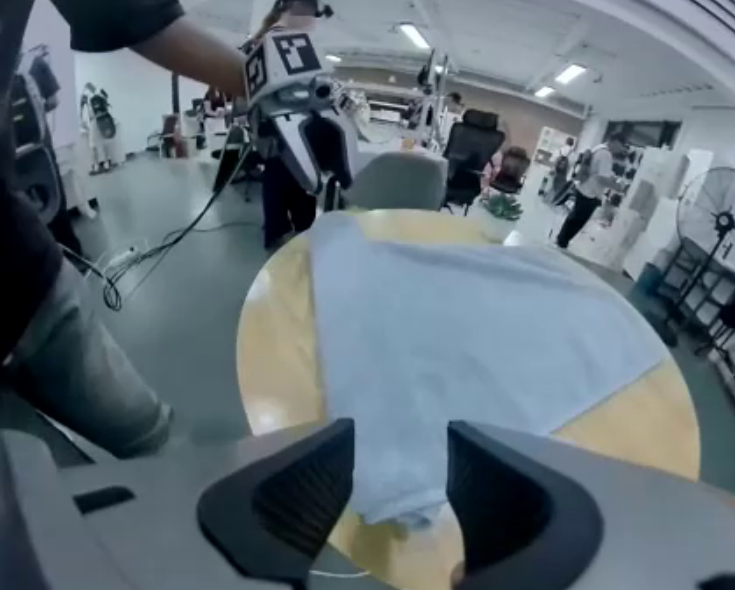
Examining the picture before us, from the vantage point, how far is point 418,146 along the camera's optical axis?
1.312m

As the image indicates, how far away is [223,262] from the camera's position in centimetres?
174.6

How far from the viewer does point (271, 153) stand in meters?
0.343

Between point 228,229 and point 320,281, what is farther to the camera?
point 228,229

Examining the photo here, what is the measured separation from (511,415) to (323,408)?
0.494 ft

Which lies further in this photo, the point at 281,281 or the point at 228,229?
the point at 228,229

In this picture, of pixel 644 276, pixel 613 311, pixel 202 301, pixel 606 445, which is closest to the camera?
pixel 606 445

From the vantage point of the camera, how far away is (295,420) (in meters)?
0.172

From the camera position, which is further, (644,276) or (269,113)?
(644,276)

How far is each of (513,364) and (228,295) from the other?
63.36 inches

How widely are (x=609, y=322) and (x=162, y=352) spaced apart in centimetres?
163.3

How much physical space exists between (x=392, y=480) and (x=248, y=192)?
10.351 feet

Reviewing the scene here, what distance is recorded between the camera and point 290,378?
19.9 centimetres

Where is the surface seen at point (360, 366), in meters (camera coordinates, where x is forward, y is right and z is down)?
(0.217, -0.006, 0.059)

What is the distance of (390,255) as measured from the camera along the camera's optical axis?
0.356m

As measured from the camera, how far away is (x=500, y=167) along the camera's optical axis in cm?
401.7

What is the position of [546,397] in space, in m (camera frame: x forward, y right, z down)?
(0.201, 0.162, 0.096)

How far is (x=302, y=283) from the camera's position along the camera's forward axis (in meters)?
0.292

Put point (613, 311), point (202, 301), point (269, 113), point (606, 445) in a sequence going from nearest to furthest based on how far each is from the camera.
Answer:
point (606, 445) → point (269, 113) → point (613, 311) → point (202, 301)

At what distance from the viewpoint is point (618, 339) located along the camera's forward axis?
0.876ft

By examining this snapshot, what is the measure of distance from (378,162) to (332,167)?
2.211 feet

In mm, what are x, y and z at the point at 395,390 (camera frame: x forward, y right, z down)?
(201, 21, 76)

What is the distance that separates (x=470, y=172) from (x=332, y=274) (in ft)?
6.393
